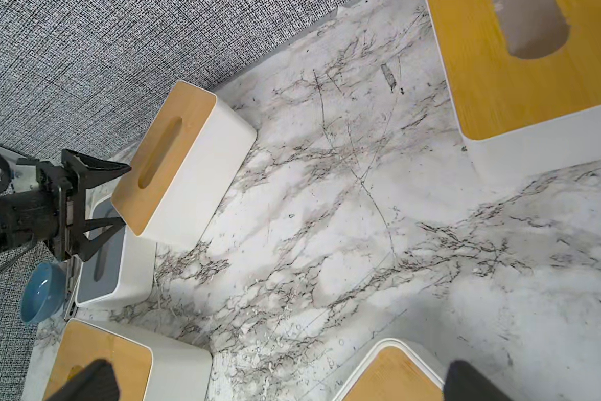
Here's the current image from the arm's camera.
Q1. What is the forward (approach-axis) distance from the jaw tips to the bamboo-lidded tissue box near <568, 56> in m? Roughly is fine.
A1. 0.19

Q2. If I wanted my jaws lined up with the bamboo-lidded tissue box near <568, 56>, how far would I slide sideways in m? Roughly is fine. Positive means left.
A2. -0.20

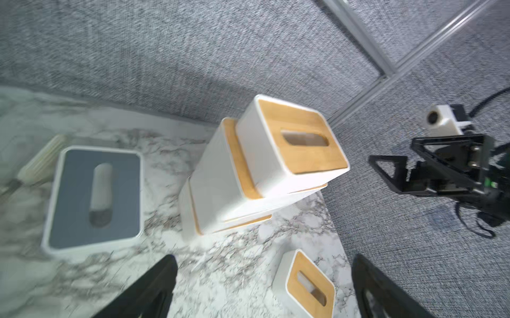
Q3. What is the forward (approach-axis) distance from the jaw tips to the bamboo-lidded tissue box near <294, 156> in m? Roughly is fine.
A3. 0.14

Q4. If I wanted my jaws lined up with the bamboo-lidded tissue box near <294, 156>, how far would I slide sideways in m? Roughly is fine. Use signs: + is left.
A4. -0.04

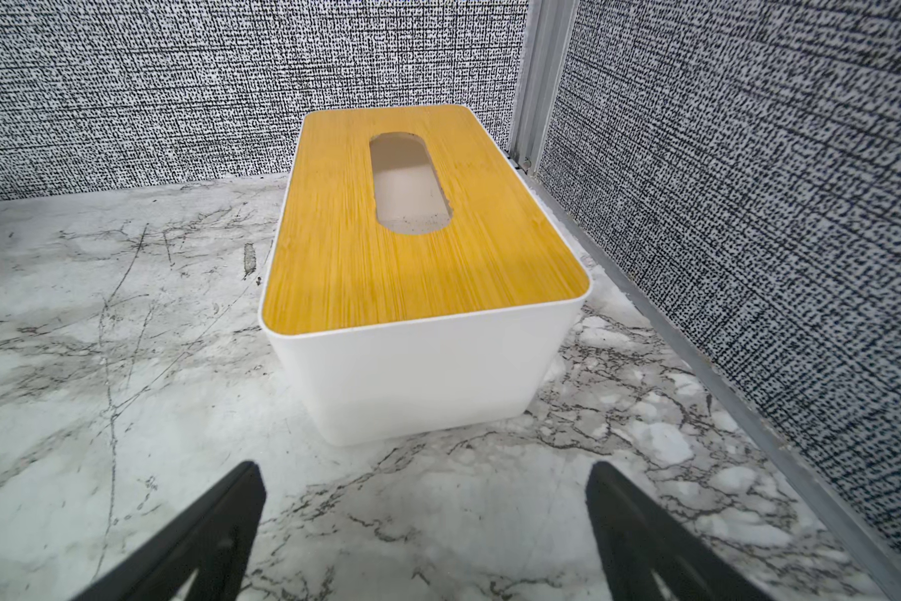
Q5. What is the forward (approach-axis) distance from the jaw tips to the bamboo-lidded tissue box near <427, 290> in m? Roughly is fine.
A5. 0.06

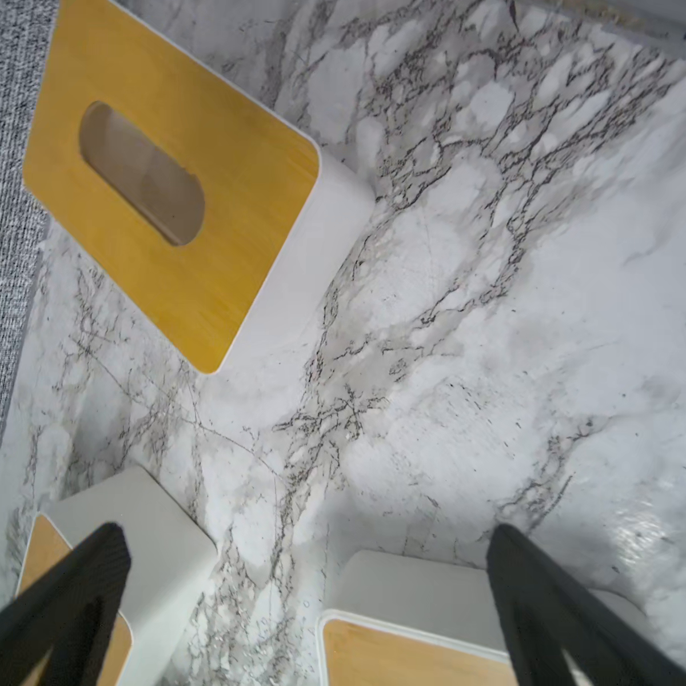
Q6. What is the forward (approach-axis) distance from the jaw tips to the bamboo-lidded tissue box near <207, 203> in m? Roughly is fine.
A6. 0.14

